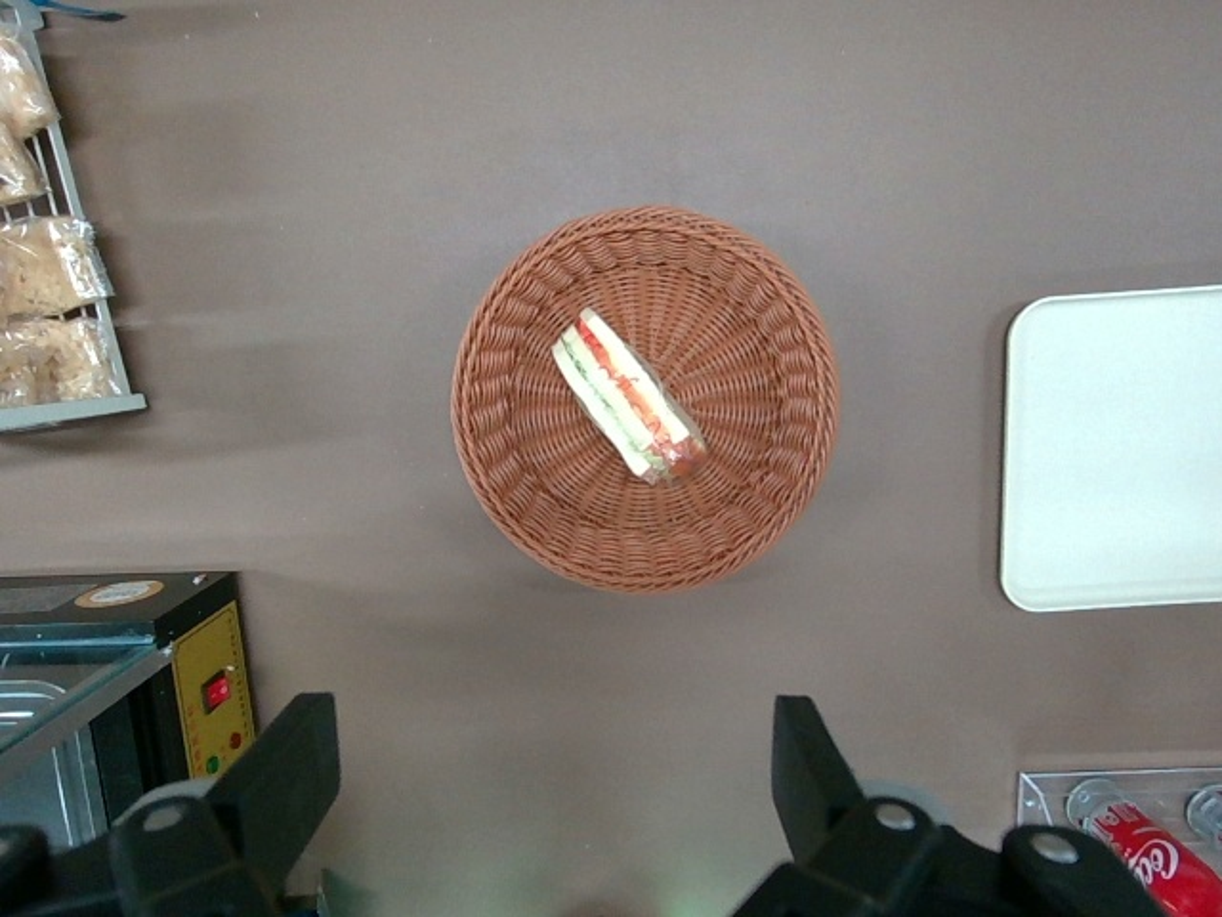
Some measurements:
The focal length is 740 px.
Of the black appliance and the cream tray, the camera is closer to the black appliance.
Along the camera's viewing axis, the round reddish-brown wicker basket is 598 millimetres out.
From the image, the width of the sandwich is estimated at 52 millimetres.
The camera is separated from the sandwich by 512 millimetres.
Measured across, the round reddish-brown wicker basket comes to 292 millimetres.
